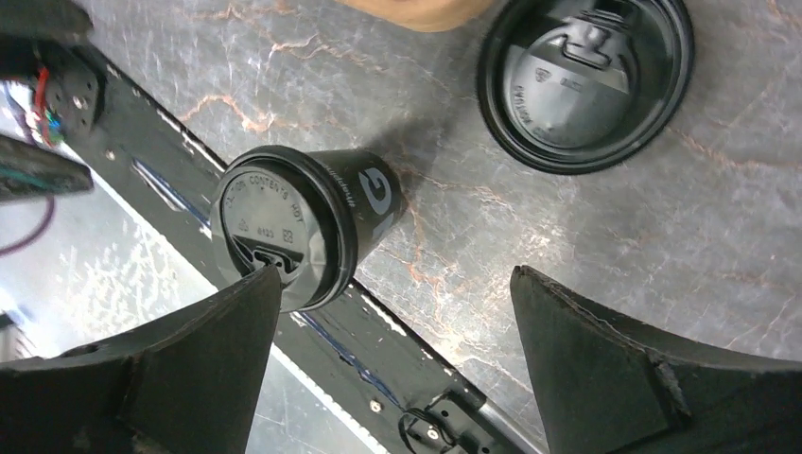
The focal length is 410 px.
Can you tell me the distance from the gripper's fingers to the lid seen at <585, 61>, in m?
That's about 0.139m.
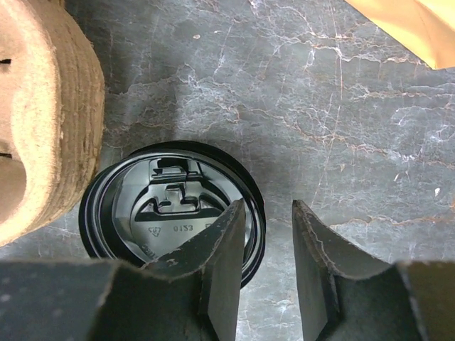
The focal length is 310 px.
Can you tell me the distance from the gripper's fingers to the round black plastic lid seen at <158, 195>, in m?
That's about 0.061m.
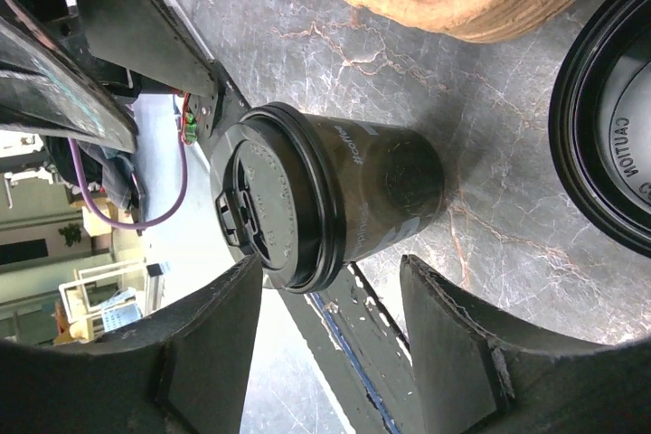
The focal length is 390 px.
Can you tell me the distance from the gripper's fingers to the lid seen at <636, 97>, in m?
That's about 0.119m.
